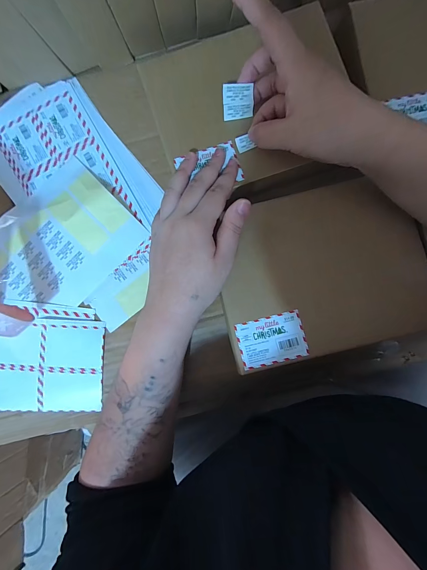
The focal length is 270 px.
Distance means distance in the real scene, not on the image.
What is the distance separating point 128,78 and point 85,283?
0.832 feet

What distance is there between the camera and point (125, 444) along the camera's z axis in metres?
0.259

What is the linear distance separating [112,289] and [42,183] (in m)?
0.153

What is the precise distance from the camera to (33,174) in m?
0.324

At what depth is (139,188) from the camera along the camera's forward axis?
32.1cm

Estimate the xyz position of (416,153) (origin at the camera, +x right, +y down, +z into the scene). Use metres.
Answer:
(0.150, -0.096, 0.201)

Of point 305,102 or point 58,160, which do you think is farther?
point 58,160

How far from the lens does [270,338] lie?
263mm

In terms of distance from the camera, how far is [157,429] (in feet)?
0.877

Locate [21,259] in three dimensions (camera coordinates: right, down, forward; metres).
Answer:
(-0.222, -0.030, 0.314)

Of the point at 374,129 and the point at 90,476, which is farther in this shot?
the point at 90,476

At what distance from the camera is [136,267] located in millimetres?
317

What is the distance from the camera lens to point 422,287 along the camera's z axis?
267 mm

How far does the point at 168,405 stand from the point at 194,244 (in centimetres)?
16.0

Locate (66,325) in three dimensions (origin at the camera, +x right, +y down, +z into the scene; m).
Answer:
(-0.168, 0.046, 0.311)

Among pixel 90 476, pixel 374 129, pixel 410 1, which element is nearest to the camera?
pixel 374 129

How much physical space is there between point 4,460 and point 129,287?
586 millimetres

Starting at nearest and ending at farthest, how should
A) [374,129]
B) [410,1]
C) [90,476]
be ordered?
[374,129] < [90,476] < [410,1]

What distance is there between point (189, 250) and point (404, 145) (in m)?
0.181

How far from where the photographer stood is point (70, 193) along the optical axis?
315 mm

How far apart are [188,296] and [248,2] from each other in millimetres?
229

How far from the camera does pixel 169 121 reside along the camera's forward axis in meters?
0.287

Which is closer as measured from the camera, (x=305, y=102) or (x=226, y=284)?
(x=305, y=102)
